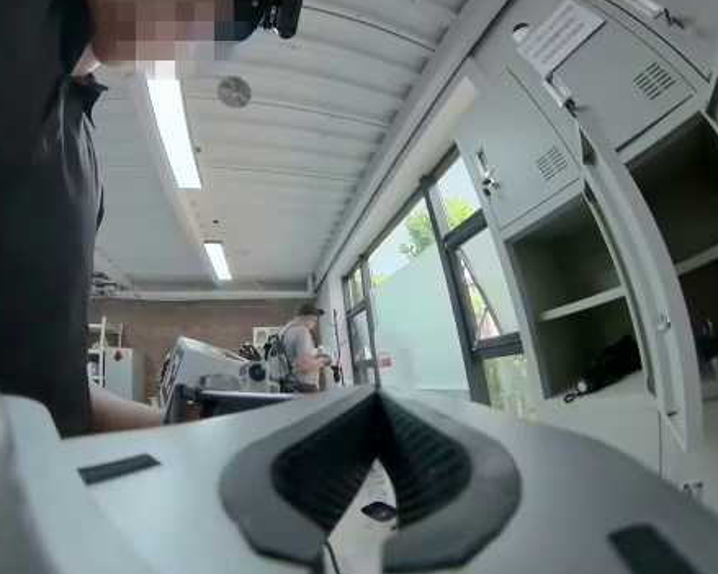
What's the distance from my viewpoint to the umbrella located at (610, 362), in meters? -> Approximately 0.406 m.
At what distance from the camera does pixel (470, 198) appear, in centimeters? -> Approximately 170.6 cm.
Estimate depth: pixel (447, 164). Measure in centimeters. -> Approximately 188.5 cm.
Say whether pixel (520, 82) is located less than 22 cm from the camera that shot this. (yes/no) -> No.
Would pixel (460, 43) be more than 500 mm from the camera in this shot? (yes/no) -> Yes.
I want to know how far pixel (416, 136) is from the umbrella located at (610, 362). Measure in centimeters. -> Approximately 192.4 cm.
